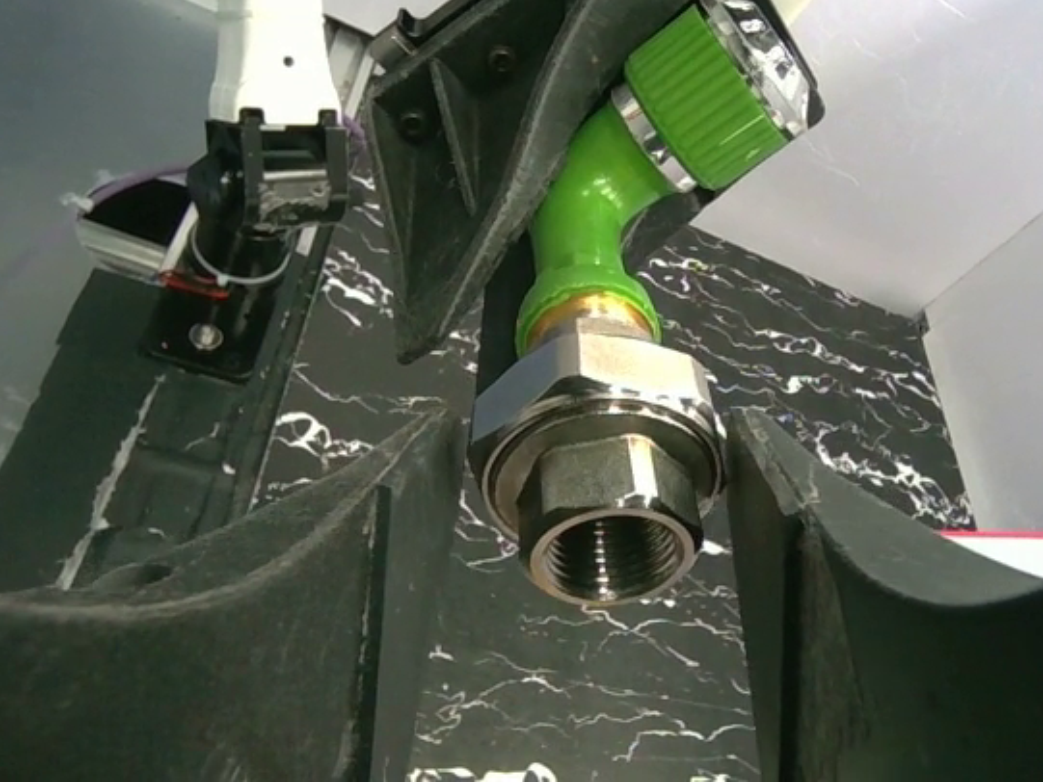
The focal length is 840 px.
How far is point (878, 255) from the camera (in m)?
1.028
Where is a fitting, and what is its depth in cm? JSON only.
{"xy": [594, 453], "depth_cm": 12.0}
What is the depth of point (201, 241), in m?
0.558
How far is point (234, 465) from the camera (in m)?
0.520
